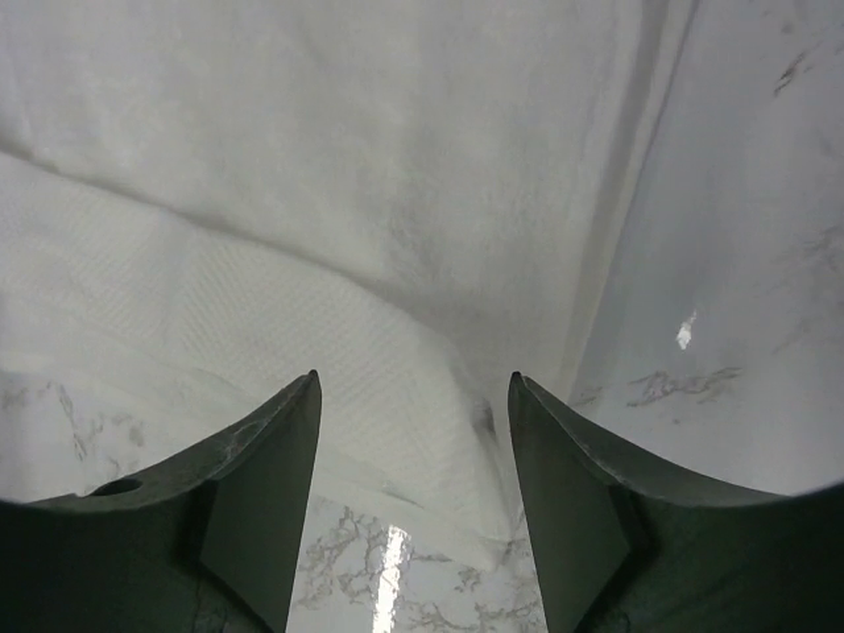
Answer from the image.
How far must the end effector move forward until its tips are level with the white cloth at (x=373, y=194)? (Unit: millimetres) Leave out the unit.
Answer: 102
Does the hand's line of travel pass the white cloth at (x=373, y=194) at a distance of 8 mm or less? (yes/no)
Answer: No.
